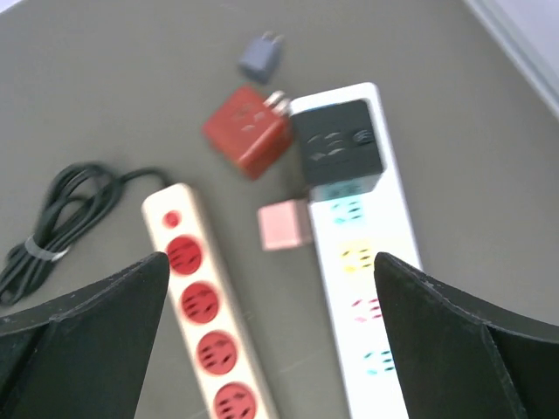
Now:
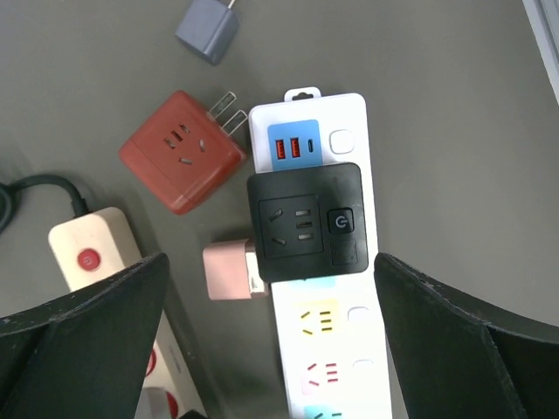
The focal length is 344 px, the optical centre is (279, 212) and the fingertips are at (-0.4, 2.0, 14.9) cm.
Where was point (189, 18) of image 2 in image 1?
[249, 50]
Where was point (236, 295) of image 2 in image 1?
[286, 242]
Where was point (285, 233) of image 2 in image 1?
[322, 148]
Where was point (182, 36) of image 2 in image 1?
[243, 60]
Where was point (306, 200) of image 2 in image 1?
[336, 125]
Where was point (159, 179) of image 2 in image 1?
[229, 141]
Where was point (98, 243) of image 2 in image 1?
[180, 205]
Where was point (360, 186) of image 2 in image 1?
[372, 112]
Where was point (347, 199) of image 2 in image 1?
[364, 122]
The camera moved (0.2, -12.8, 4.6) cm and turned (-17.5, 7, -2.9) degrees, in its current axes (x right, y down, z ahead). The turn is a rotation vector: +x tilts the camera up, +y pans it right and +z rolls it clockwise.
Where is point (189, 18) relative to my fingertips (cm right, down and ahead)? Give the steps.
In image 1: (249, 50)
Lens distortion: small
Corrected for the turn = (249, 50) rotated by (17.5, -7, 2.9) degrees = (207, -114)
Disparity in y = -114 - 18 = -132 px
Pixels from centre = -114 - 212 = -326 px
Depth = (focal length * move down - pixels from centre * move ahead) / disparity = (344 * (-12.8) - (-326) * 4.6) / (-132) = (-4403.2 - (-1499.6)) / (-132) = -2903.6 / (-132) = 22.0 cm
Right of the camera ≈ -5.8 cm
Down from the camera ≈ -12.6 cm
Offset = (right, down, depth) - fingertips = (-5.8, -12.6, 22.0) - (-0.4, 2.0, 14.9) = (-5.4, -14.6, 7.1) cm
Between the fingers? no
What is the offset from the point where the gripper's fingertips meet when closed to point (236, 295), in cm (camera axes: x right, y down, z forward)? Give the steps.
In image 1: (286, 242)
Lens distortion: small
Corrected for the turn = (286, 242) rotated by (17.5, -7, 2.9) degrees = (244, 135)
Disparity in y = 135 - 295 = -160 px
Pixels from centre = 135 - 212 = -77 px
Depth = (focal length * move down - pixels from centre * move ahead) / disparity = (344 * (-12.8) - (-77) * 4.6) / (-160) = (-4403.2 - (-354.2)) / (-160) = -4049 / (-160) = 25.3 cm
Right of the camera = (x - centre x) * depth / focal length = (236 - 279) * 25.3 / 344 = -3.2 cm
Down from the camera = (y - centre y) * depth / focal length = (295 - 212) * 25.3 / 344 = 6.1 cm
Offset = (right, down, depth) - fingertips = (-3.2, 6.1, 25.3) - (-0.4, 2.0, 14.9) = (-2.8, 4.1, 10.4) cm
Between the fingers? no
